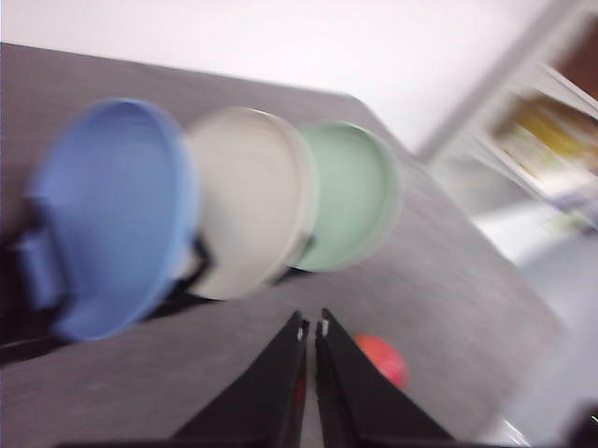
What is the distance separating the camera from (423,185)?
103.2 centimetres

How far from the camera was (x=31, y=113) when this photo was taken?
0.554 metres

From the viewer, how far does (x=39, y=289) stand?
0.382 m

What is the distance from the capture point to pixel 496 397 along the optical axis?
63.1 centimetres

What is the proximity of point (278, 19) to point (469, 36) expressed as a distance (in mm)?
681

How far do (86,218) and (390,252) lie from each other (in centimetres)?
50.3

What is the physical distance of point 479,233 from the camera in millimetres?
999

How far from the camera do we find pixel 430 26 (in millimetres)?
1121

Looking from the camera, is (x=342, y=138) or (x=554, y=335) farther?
(x=554, y=335)

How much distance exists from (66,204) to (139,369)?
17.1 cm

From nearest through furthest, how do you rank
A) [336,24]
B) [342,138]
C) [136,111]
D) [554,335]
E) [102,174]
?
[136,111]
[102,174]
[342,138]
[554,335]
[336,24]

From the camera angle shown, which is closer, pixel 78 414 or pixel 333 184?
pixel 78 414

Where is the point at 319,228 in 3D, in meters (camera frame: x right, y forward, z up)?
(0.011, 0.563, -0.007)

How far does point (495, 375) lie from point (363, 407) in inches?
26.80

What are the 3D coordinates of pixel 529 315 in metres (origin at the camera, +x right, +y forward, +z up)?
(0.433, 0.846, -0.184)

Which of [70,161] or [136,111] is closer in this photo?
[136,111]

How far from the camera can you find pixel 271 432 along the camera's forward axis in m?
0.070

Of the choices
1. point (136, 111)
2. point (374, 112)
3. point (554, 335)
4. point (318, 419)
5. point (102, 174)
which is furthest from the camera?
point (374, 112)

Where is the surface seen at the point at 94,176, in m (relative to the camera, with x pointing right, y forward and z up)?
(-0.200, 0.395, 0.043)

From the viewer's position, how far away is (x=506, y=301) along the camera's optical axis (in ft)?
2.760

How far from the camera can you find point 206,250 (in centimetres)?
45.5

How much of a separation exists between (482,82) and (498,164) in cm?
31.9

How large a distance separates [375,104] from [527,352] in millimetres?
817
